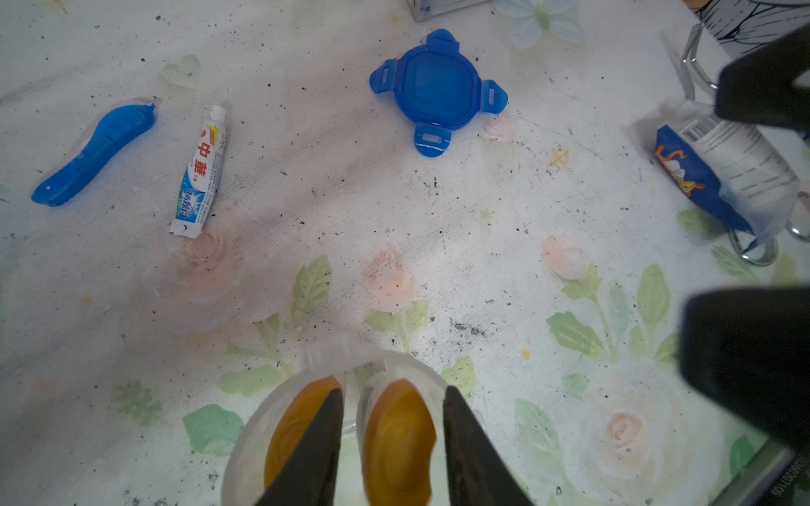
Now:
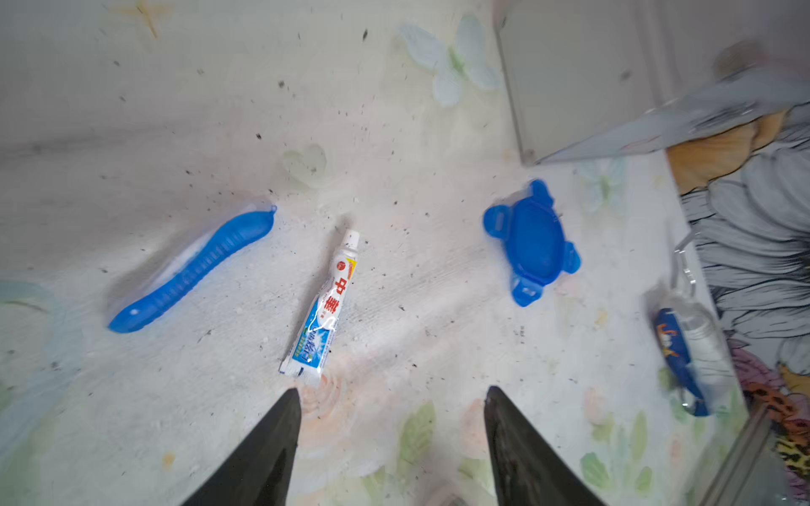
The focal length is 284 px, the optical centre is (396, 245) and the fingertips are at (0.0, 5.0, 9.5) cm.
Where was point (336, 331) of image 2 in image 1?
[216, 196]
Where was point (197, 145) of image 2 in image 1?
[98, 76]
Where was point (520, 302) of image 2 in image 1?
[427, 153]
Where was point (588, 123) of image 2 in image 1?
out of view
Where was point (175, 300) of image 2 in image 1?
[82, 182]
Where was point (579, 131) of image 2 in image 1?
out of view
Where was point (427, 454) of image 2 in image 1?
[325, 305]
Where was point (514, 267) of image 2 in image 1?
[412, 118]
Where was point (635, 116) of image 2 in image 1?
out of view
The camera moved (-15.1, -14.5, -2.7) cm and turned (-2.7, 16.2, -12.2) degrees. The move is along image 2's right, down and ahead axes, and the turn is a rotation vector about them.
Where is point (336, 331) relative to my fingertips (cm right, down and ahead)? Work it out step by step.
Match in image 1: (216, 196)
Lens distortion: small
With the camera's turn undone = (216, 196) rotated by (2.7, -16.2, 12.2) degrees = (93, 109)
Parallax in x = 93 − 336 = -243 px
Pixels from centre = 93 − 396 = -303 px
Depth = (focal length × move right − pixels from centre × move ahead) / parallax = (284 × (-15.1) − (-303) × (-2.7)) / (-243) = (-4288.4 − 818.1) / (-243) = -5106.5 / (-243) = 21.0 cm
Right of the camera ≈ -4.4 cm
Down from the camera ≈ 6.0 cm
From the fingertips = (right, down, depth) − fingertips = (-4.4, 6.0, 21.0) − (0.0, 5.0, 9.5) = (-4.4, 1.0, 11.5) cm
If I closed now, would that point be between the fingertips? no
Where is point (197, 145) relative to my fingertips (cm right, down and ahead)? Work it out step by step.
Match in image 1: (98, 76)
Lens distortion: small
With the camera's turn undone = (98, 76) rotated by (2.7, -16.2, 12.2) degrees = (-94, -132)
Parallax in x = -94 − 197 = -291 px
Pixels from centre = -94 − 396 = -490 px
Depth = (focal length × move right − pixels from centre × move ahead) / parallax = (284 × (-15.1) − (-490) × (-2.7)) / (-291) = (-4288.4 − 1323) / (-291) = -5611.4 / (-291) = 19.3 cm
Right of the camera ≈ -13.5 cm
Down from the camera ≈ -6.4 cm
From the fingertips = (right, down, depth) − fingertips = (-13.5, -6.4, 19.3) − (0.0, 5.0, 9.5) = (-13.5, -11.4, 9.8) cm
If I closed now, would that point be between the fingertips? no
